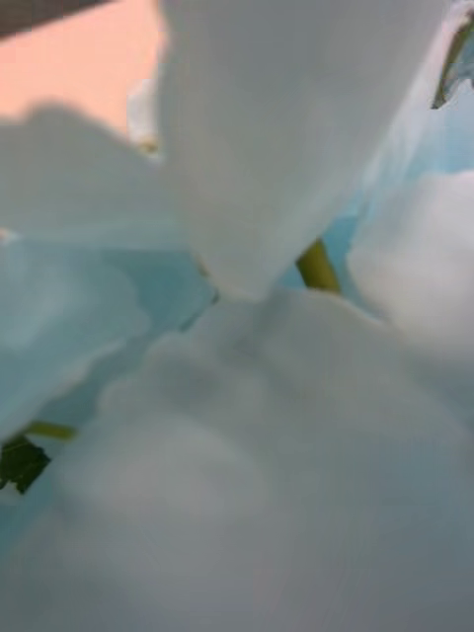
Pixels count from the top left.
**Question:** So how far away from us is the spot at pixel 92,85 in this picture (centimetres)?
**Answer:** 31.5

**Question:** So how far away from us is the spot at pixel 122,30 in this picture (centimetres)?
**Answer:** 34.5

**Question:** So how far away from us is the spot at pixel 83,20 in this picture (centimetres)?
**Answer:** 33.9

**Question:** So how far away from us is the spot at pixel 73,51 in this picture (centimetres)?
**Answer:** 32.4

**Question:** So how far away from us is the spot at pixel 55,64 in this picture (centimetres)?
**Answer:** 31.5

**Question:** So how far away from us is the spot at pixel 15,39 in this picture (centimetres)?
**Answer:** 31.6

